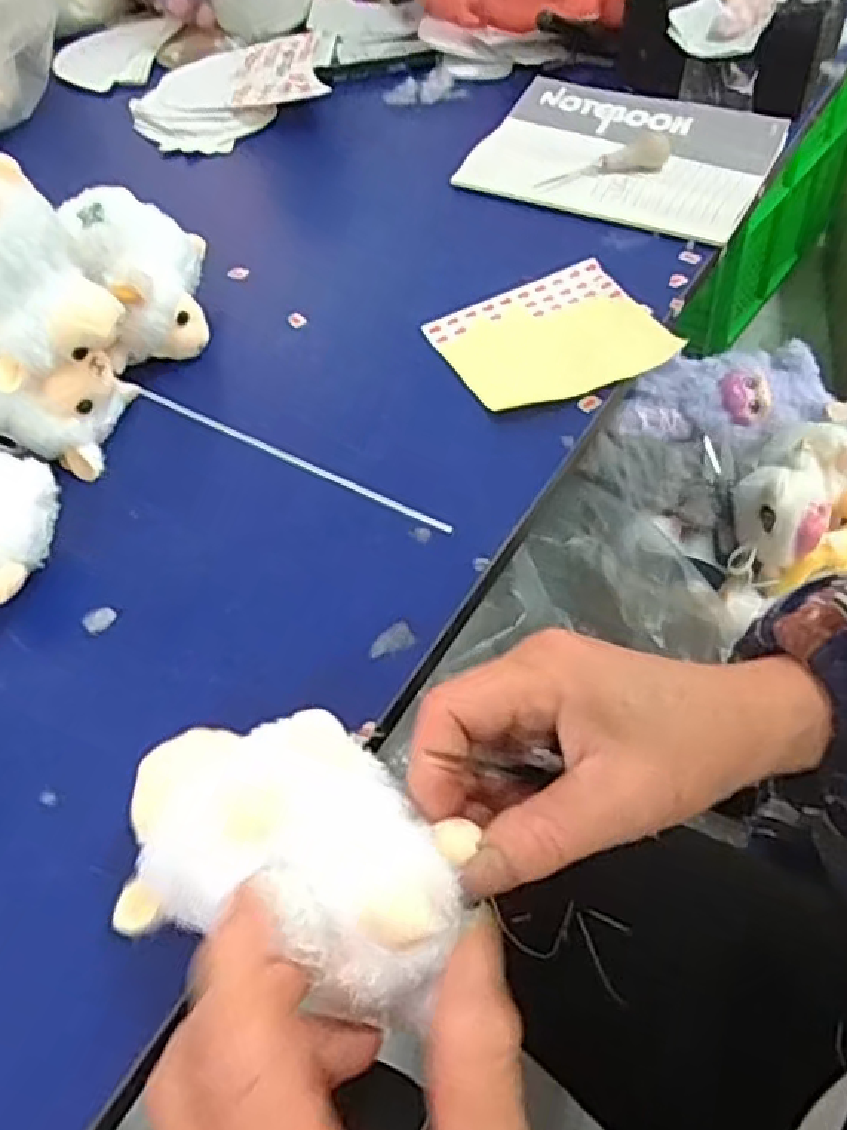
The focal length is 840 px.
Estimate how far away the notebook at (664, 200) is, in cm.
60.7
